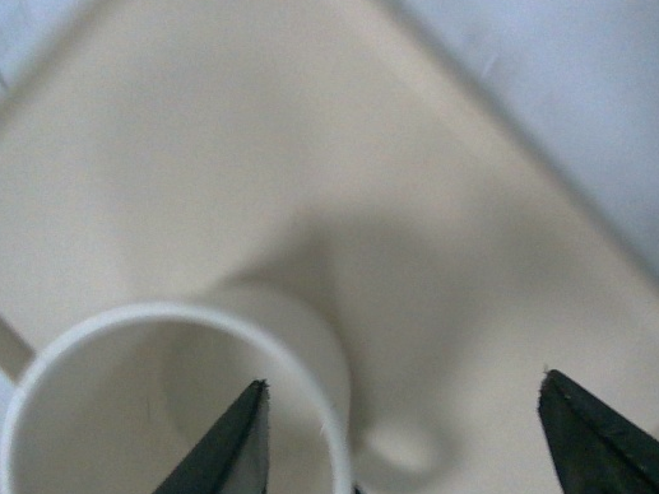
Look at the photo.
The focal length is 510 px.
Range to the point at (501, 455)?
approximately 21.3 cm
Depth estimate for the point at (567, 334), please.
approximately 21.0 cm
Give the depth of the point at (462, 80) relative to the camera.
approximately 21.2 cm
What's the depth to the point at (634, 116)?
approximately 21.2 cm
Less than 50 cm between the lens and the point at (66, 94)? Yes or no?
yes
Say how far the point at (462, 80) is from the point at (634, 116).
approximately 7.4 cm
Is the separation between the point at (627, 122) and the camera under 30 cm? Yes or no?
yes
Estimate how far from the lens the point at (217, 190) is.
approximately 22.4 cm
